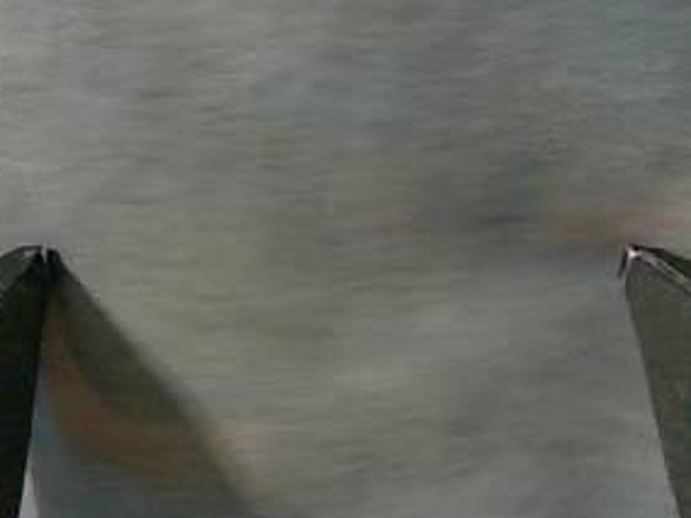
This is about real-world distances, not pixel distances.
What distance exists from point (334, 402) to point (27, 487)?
0.116 ft

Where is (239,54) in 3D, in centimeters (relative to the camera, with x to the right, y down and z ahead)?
(-1.0, -2.0, 9.4)

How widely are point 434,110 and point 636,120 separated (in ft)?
0.068

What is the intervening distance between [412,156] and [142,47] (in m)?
0.029

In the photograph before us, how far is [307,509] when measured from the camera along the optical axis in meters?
0.106

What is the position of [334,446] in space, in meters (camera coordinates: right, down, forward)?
(-0.001, 0.019, 0.105)

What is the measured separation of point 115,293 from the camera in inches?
4.06

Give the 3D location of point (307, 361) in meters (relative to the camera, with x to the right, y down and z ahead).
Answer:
(-0.004, 0.010, 0.103)

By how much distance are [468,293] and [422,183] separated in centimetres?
1.3

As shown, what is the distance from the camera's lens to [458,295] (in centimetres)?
10.3

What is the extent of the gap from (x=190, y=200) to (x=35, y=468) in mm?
35

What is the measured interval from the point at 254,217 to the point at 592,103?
3.5 centimetres

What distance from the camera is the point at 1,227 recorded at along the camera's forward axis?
103 millimetres

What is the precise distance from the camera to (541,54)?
0.096 meters

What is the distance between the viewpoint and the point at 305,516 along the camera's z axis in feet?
0.348

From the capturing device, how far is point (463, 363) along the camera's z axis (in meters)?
0.104

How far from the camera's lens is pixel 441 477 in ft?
0.345

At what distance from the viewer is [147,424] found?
0.106 meters
